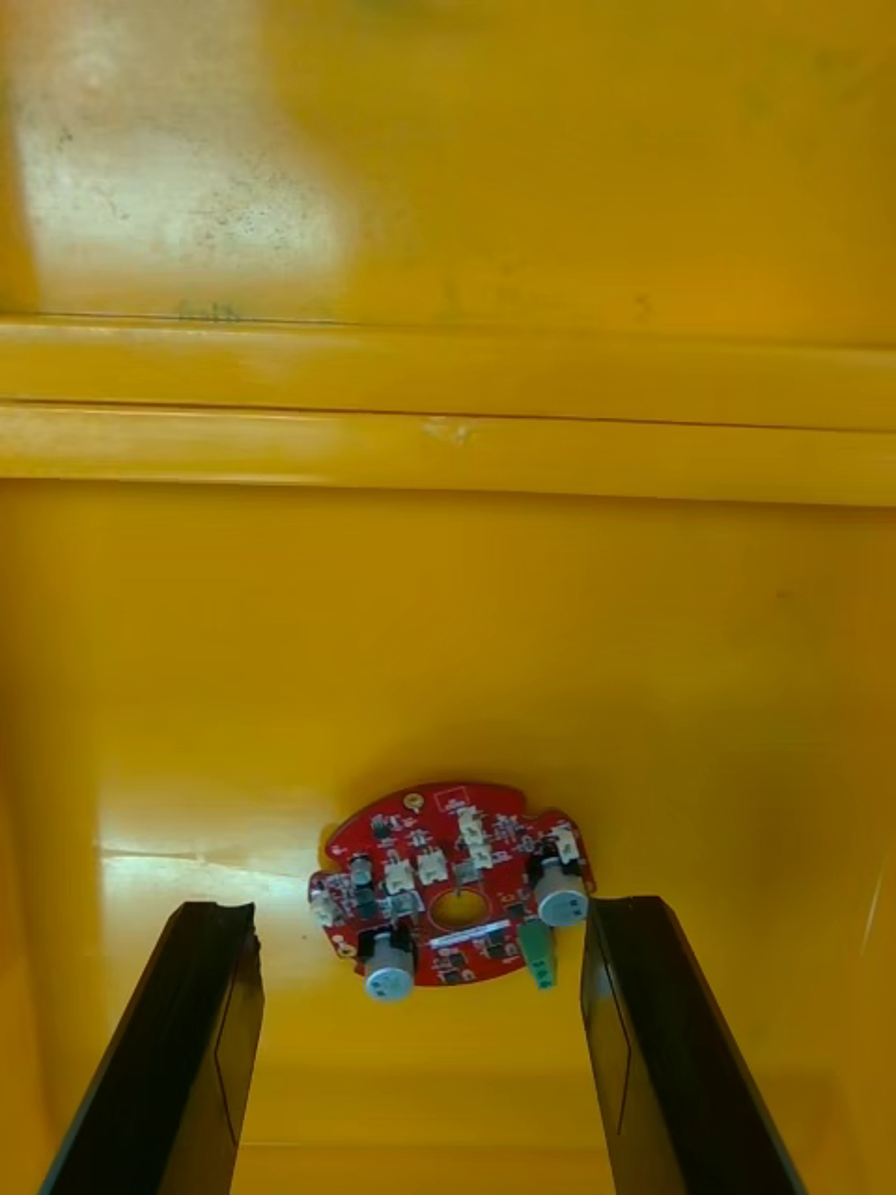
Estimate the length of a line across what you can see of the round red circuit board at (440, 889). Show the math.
Physical span ≈ 9.4 cm
Edges: (308, 901), (593, 876)
Apparent span = √((593 − 308)² + (901 − 876)²) = 286 px
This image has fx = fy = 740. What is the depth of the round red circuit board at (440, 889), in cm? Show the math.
Distance = focal length × physical span ÷ apparent span = 740 × 9.4 ÷ 286 = 24.3 cm
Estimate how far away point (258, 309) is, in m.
0.200
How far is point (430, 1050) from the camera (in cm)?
27.2
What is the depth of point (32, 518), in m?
0.216
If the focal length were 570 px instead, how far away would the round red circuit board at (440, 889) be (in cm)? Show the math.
Distance = focal length × physical span ÷ apparent span = 570 × 9.4 ÷ 286 = 18.7 cm
